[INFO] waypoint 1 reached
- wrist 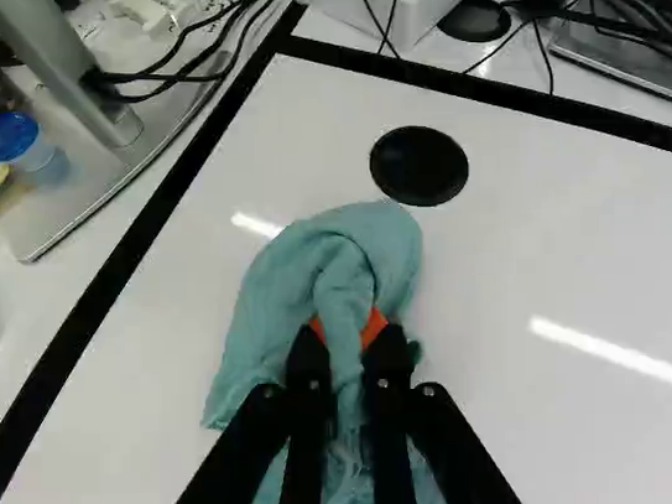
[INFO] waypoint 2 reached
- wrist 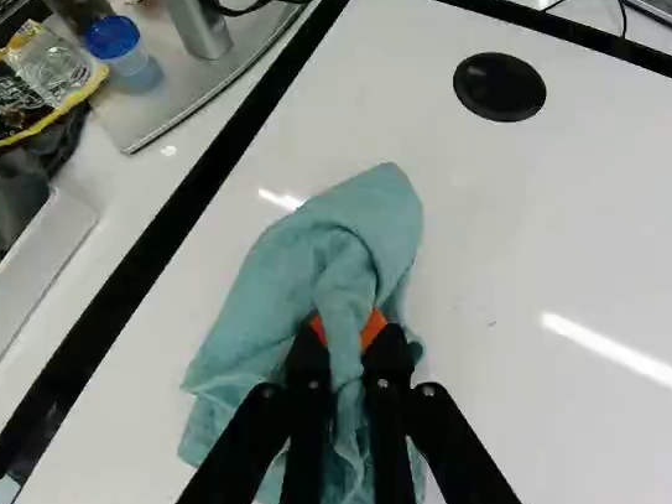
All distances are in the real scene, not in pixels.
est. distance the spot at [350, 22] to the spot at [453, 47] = 11.2 cm
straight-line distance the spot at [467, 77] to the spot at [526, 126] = 7.6 cm
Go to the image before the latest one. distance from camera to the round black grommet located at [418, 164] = 27.0 cm
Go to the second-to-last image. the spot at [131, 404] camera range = 19.8 cm
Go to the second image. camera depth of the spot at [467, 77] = 29.3 cm
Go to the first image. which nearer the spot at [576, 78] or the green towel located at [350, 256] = the green towel located at [350, 256]
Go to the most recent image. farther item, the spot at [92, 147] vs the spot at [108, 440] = the spot at [92, 147]
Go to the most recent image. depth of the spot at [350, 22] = 32.6 cm
